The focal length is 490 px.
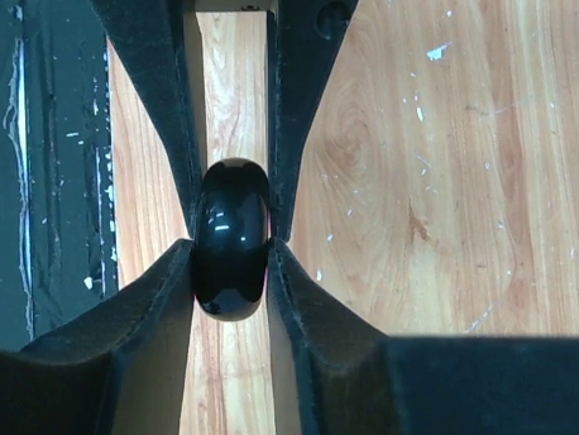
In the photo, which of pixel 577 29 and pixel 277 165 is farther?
pixel 577 29

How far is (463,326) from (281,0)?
274 millimetres

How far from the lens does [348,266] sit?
1.077ft

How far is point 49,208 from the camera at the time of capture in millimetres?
334

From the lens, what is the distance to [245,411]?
1.083 ft

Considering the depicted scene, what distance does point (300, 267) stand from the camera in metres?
0.120

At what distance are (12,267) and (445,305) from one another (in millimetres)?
295

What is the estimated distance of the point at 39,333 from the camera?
33.2cm

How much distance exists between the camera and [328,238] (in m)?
0.329

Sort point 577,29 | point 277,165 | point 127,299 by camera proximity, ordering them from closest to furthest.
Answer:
point 127,299 → point 277,165 → point 577,29

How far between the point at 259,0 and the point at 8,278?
0.926ft

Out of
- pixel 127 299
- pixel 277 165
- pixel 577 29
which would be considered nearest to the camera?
pixel 127 299

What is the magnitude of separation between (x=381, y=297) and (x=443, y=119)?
0.404ft

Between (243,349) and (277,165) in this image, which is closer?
(277,165)

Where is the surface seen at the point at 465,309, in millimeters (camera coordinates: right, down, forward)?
(112, 58, 325)

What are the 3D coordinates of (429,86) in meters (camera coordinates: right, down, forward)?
(0.092, -0.087, 0.327)

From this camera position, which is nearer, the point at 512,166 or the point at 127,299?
the point at 127,299

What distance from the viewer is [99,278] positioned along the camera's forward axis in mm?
334

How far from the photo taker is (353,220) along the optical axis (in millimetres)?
328

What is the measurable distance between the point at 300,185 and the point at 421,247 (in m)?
0.088

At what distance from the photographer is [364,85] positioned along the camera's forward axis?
32.8 centimetres

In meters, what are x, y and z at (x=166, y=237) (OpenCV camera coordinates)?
(-0.084, 0.013, 0.333)

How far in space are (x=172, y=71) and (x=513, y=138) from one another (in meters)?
0.271
